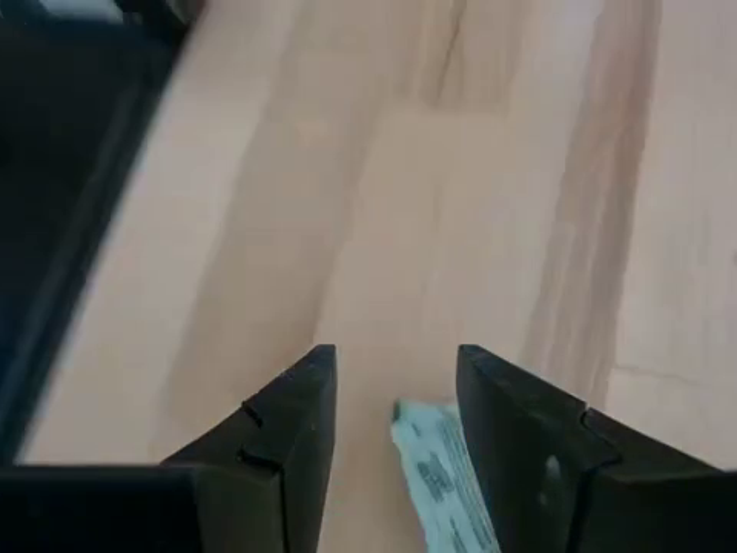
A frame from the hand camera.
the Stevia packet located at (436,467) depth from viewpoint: 6 inches
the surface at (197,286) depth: 7 inches
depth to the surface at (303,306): 7 inches
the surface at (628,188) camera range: 7 inches
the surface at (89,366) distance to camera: 7 inches
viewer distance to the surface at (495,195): 7 inches
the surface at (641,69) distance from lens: 7 inches
